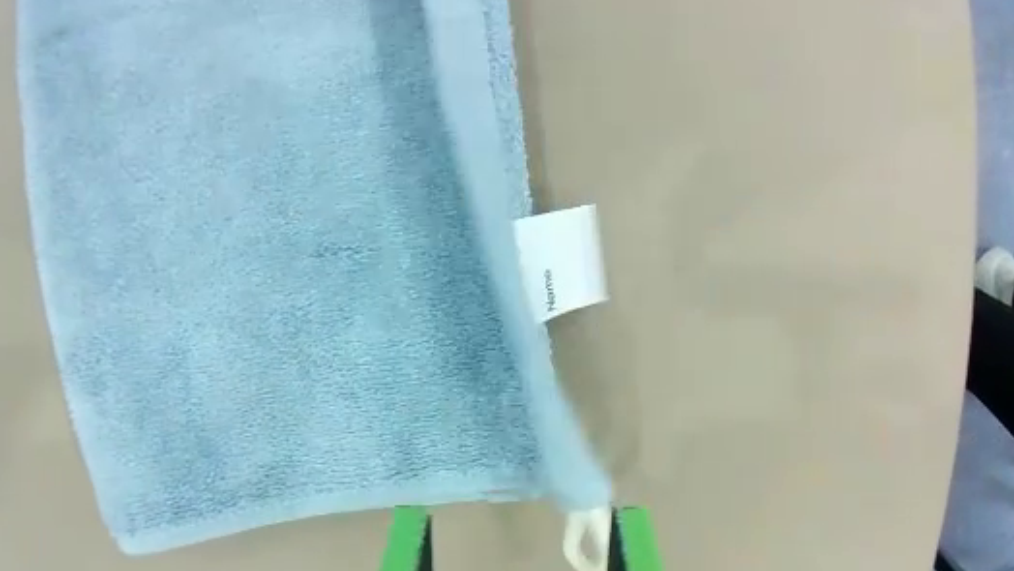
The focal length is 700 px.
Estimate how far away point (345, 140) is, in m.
0.20
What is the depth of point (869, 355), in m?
0.24
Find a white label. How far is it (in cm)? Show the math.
Location: (560, 262)
Opposite edges: (554, 212), (570, 313)
Size in the image = sqrt((570 - 554)^2 + (313 - 212)^2) = 102 px
True size: about 3.2 cm
Depth = focal length * true size / size in the image = 700 * 3.2 / 102 = 22.0 cm
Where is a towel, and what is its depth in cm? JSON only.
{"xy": [269, 204], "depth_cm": 20.3}
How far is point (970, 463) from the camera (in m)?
1.29
